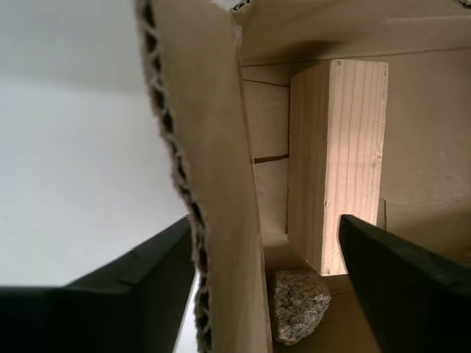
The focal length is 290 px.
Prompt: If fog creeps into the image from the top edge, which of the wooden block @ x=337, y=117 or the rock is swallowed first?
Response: the wooden block

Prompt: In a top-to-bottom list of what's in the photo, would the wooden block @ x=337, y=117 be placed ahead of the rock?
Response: yes

